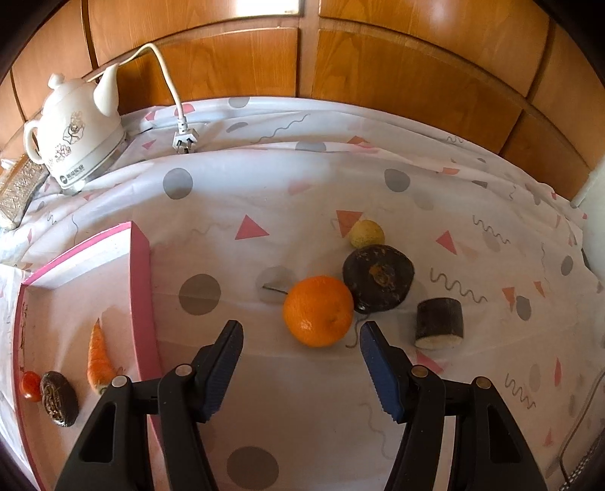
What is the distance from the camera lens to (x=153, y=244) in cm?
16.7

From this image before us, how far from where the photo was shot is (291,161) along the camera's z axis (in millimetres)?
205

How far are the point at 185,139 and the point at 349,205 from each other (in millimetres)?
205

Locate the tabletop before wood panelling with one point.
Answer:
[378, 57]

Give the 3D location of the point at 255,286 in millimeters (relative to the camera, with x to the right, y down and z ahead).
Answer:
(-31, 16, 157)

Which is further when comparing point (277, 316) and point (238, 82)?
point (238, 82)

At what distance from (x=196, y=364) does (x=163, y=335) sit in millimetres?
77

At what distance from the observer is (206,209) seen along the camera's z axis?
18.8 cm

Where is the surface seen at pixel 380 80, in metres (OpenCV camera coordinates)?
(0.113, -0.261, 0.240)

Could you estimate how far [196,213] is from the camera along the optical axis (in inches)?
7.30

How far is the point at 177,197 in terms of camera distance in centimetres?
19.2

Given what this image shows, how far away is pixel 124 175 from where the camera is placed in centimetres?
18.7

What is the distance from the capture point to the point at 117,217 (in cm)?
17.9

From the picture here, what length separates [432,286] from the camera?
0.170m

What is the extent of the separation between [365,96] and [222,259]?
0.303 m

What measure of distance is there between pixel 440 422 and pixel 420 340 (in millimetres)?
92

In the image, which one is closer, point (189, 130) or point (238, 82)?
point (189, 130)

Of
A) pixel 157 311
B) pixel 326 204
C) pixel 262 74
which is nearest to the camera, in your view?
pixel 157 311
